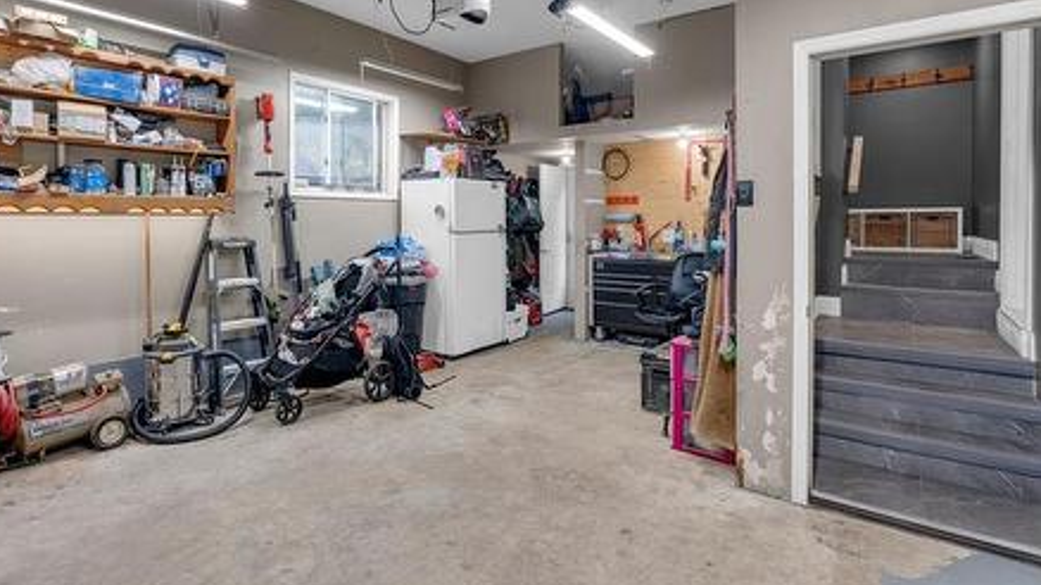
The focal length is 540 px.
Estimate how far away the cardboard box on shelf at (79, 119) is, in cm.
362.7
